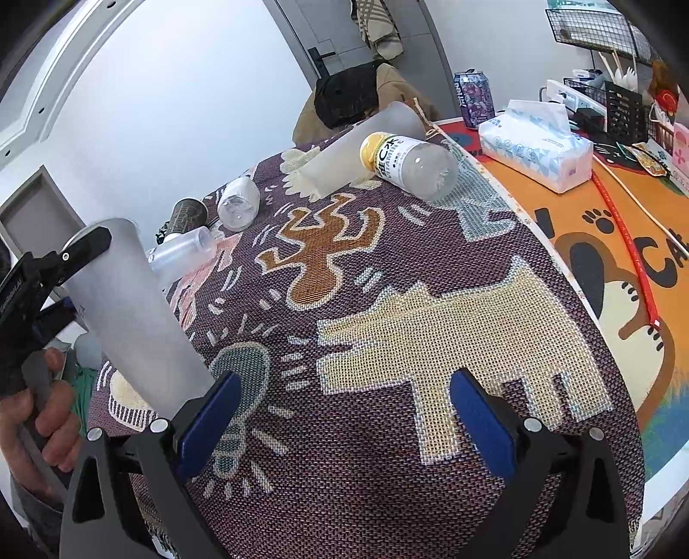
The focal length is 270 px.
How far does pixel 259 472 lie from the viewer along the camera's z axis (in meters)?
0.151

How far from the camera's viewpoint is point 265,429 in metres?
0.173

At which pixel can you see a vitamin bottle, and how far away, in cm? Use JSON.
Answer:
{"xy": [409, 166], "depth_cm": 23.9}

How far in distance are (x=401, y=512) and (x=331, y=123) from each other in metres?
1.110

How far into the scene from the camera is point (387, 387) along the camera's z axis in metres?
0.161

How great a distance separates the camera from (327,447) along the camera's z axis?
0.489 ft

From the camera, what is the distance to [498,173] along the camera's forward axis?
0.264 meters

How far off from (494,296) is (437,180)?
143 mm

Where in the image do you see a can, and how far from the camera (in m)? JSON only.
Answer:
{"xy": [474, 97], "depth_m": 0.314}

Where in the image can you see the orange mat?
[603,224]

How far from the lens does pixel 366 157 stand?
1.000ft

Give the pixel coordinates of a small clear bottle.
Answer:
(239,202)

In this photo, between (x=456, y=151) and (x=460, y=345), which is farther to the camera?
(x=456, y=151)

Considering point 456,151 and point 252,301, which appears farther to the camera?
point 456,151

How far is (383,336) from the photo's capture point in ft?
0.605

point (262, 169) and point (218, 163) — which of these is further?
point (218, 163)

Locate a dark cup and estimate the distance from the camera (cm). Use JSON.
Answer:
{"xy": [187, 215], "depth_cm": 44.9}

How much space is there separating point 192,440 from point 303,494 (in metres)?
0.105

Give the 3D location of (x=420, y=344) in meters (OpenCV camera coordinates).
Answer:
(0.051, 0.033, 0.170)

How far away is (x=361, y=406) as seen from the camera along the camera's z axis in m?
0.160

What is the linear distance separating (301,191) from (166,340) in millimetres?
347

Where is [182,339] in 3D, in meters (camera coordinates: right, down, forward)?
(-0.108, 0.029, 0.151)

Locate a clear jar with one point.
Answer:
(185, 254)
